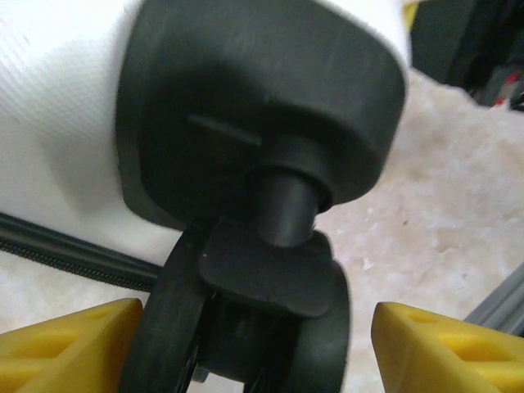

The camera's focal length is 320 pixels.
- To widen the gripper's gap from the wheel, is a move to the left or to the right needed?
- Right.
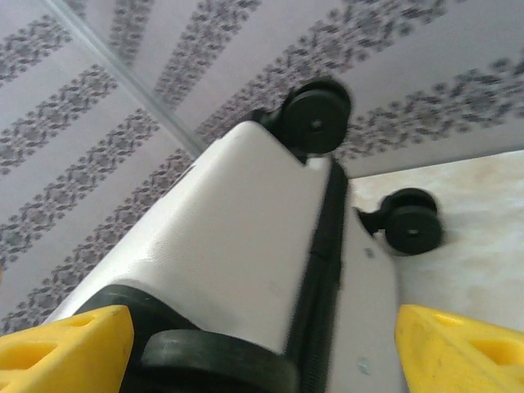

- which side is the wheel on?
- Right.
